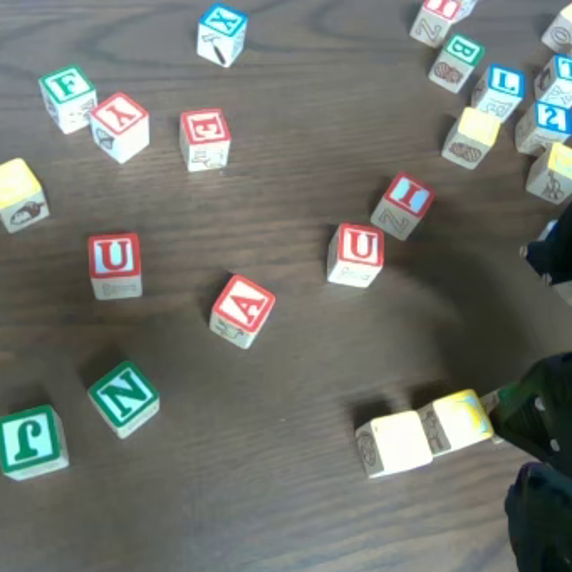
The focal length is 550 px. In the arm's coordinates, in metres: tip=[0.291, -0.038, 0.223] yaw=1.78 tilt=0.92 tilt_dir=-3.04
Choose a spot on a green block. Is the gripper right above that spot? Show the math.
Green block: at (123, 395)
Where the gripper would land: (182, 546)
Error right in the picture ≈ -0.036 m
Error up in the picture ≈ 0.074 m
Picture right, in the arm's axes = (cos(yaw), sin(yaw)) = (cos(1.78), sin(1.78)) = (-0.208, 0.978)
Picture up, in the arm's axes = (-sin(yaw), cos(yaw)) = (-0.978, -0.208)
Move = error right × picture right + error up × picture up = -0.036 × (-0.208, 0.978) + 0.074 × (-0.978, -0.208) = (-0.065, -0.051) m
New position = tip + move = (0.291, -0.038) + (-0.065, -0.051) = (0.226, -0.089) m
Length of the move = √((-0.065)² + (-0.051)²) = 0.083 m
Lined up (within 0.02 m)? 0.083 ≥ 0.02, so no
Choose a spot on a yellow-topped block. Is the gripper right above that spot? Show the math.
Yellow-topped block: at (10, 183)
Where the gripper would land: (182, 546)
Error right in the picture ≈ -0.119 m
Error up in the picture ≈ 0.206 m
Picture right, in the arm's axes = (cos(yaw), sin(yaw)) = (cos(1.78), sin(1.78)) = (-0.208, 0.978)
Picture up, in the arm's axes = (-sin(yaw), cos(yaw)) = (-0.978, -0.208)
Move = error right × picture right + error up × picture up = -0.119 × (-0.208, 0.978) + 0.206 × (-0.978, -0.208) = (-0.177, -0.159) m
New position = tip + move = (0.291, -0.038) + (-0.177, -0.159) = (0.114, -0.197) m
Length of the move = √((-0.177)² + (-0.159)²) = 0.238 m
Lined up (within 0.02 m)? 0.238 ≥ 0.02, so no
